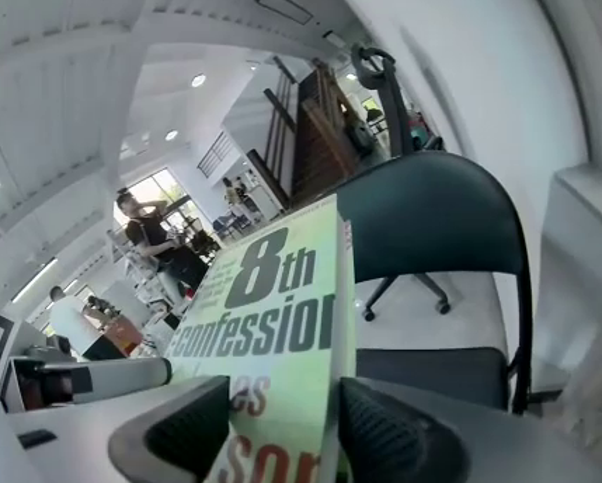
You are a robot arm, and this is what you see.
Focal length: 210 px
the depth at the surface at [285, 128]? Depth: 4.49 m.
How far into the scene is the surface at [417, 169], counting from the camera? Around 0.28 m.
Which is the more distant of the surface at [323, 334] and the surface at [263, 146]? That would be the surface at [263, 146].
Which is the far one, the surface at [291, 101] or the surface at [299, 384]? My answer is the surface at [291, 101].
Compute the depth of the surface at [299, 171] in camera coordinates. I'd say 4.11 m.
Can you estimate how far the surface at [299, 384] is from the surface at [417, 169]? The distance is about 0.30 m.
